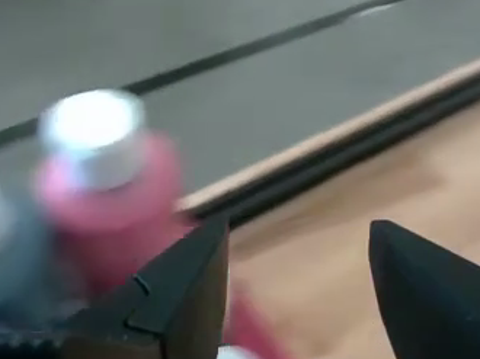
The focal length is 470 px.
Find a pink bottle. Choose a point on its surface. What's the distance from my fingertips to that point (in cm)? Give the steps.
Where the fingertips would meet: pixel (301, 237), depth ≈ 11.0 cm
Pink bottle: pixel (109, 178), depth ≈ 15.7 cm
Forward = object depth − fingertip depth = 15.7 − 11.0 = 4.7 cm
Right of the fingertips ≈ -5.9 cm
Down from the fingertips ≈ -1.2 cm
Straight-line distance = √(forward² + right² + down²) = √(4.7² + (-5.9)² + (-1.2)²) = 7.6 cm
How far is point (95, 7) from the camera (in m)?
2.005
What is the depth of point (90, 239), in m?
0.160
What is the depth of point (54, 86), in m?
1.662
